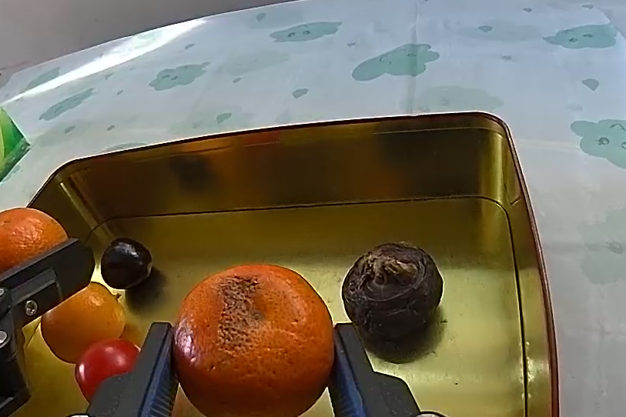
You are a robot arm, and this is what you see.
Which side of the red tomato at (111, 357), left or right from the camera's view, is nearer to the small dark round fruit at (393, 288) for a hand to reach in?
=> Right
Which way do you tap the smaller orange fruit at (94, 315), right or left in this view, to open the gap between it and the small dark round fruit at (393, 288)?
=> Left
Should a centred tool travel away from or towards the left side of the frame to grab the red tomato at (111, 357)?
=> Towards
